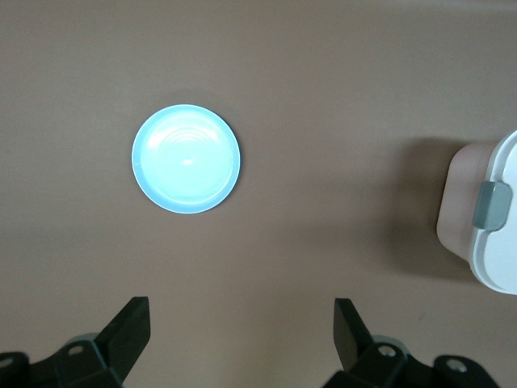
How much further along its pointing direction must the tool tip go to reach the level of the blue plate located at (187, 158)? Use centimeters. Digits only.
39.2

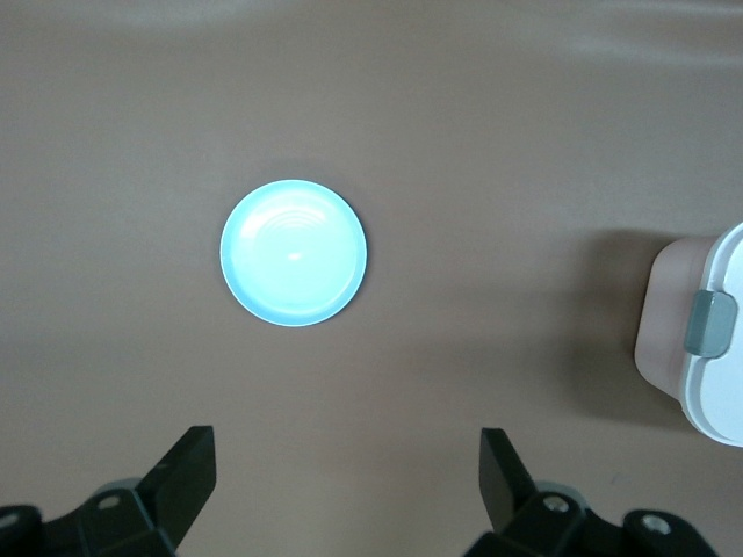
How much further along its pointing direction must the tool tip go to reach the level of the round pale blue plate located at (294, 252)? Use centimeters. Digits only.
42.4

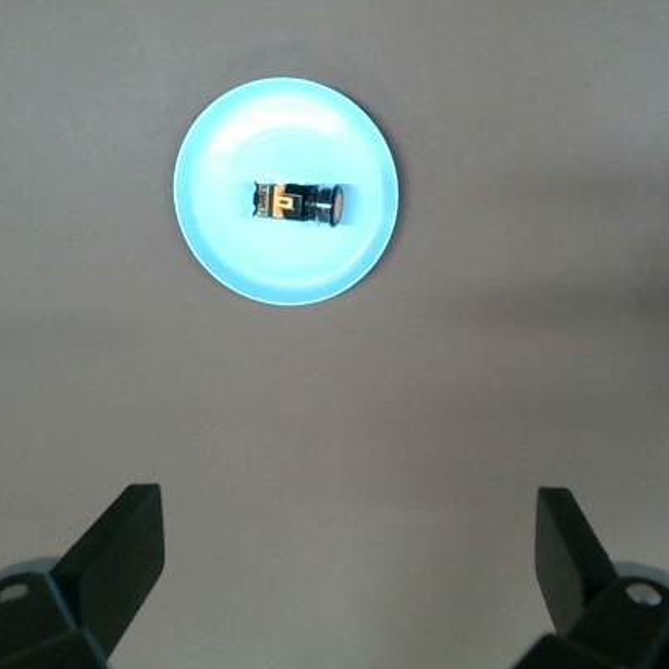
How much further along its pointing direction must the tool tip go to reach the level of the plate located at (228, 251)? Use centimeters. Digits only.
38.8

